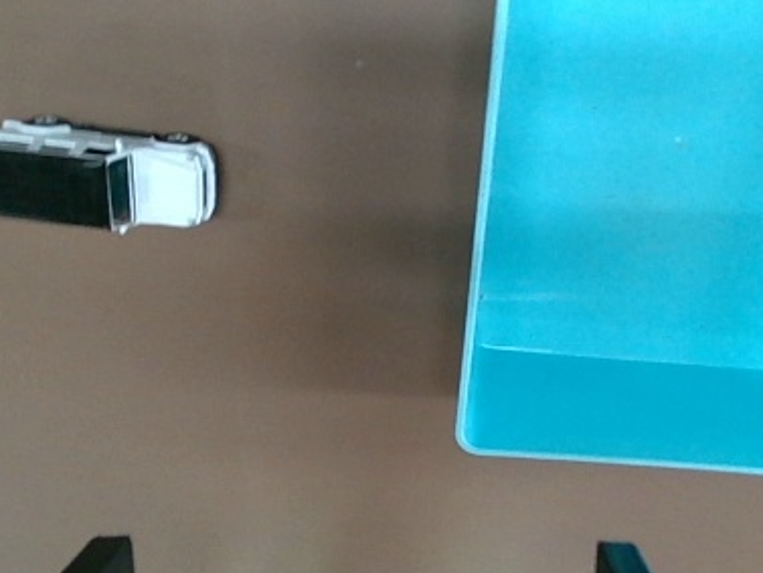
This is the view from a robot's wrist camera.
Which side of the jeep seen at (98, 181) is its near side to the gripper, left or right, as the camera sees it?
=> Right.
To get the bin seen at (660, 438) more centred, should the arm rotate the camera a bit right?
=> Yes.
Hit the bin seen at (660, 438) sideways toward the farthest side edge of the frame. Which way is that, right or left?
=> Left.
